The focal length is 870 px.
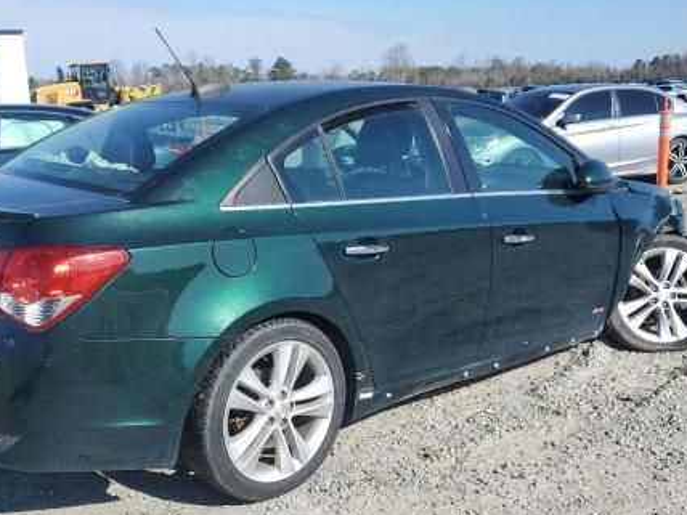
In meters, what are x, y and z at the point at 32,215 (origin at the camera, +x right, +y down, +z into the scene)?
(-1.05, -0.14, 2.89)

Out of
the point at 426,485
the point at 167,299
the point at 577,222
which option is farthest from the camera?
the point at 577,222

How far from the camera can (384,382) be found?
3.69 m

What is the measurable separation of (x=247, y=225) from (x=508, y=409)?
5.94ft

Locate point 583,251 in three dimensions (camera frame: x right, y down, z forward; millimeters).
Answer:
(1206, -31, 4435)

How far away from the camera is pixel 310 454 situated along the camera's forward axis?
136 inches

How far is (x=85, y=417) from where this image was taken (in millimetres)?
2899

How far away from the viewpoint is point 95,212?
116 inches

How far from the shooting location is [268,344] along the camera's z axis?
10.6 ft

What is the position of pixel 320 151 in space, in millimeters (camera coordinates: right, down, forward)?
(-97, -436, 3586)

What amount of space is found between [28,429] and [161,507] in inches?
27.7

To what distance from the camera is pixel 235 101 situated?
12.6 feet

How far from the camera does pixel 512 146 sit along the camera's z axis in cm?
441

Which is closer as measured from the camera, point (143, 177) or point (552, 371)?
point (143, 177)

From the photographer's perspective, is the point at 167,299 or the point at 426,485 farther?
the point at 426,485

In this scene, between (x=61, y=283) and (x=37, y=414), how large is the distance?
0.46 metres

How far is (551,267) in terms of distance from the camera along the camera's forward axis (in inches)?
168

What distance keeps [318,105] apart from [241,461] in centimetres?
150

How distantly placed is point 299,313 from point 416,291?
1.97 ft

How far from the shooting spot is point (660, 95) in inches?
518

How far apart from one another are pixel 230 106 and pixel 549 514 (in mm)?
2116

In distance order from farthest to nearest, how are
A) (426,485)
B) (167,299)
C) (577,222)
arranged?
1. (577,222)
2. (426,485)
3. (167,299)

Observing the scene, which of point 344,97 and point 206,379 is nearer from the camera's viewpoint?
point 206,379
